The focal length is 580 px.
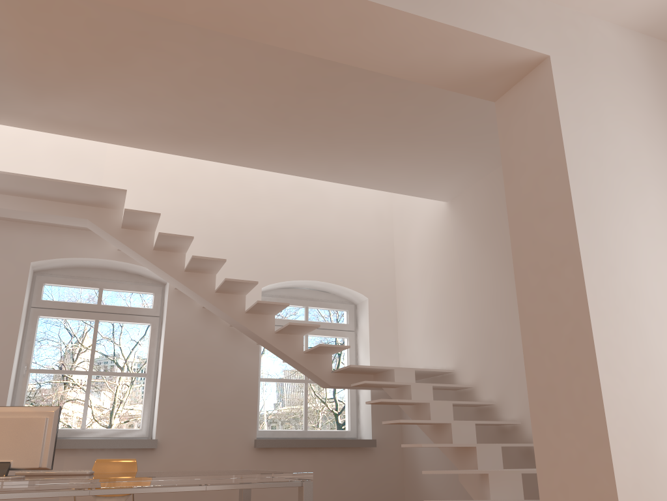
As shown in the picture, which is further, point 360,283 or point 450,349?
point 360,283

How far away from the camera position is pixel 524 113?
3.41 m

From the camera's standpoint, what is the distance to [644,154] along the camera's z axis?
332cm

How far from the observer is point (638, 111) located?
11.2ft

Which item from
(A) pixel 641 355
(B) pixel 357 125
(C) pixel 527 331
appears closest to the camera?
(A) pixel 641 355

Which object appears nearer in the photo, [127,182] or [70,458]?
[70,458]

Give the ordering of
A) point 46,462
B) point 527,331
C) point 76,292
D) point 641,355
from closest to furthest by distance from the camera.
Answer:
point 641,355 < point 527,331 < point 46,462 < point 76,292

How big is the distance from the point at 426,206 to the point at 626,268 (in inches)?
145

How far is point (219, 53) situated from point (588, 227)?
254 cm

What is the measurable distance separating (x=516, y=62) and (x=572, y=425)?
1994 millimetres

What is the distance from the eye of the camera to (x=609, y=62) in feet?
11.3

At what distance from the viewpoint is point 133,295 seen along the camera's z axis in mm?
7879

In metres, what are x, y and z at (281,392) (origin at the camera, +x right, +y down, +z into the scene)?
(-0.75, 2.02, 8.25)

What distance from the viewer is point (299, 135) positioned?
4846 mm

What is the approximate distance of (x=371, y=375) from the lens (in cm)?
583

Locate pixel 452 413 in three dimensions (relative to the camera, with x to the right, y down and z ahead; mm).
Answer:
(1000, 1368, 4861)

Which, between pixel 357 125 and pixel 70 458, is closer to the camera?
pixel 357 125

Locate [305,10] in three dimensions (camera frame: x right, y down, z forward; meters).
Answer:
(-0.14, -1.21, 2.92)

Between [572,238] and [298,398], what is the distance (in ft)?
19.9

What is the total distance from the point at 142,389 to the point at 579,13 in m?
6.55

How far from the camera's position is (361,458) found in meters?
6.22

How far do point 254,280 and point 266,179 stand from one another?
1.25 m

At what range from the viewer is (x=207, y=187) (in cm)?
650
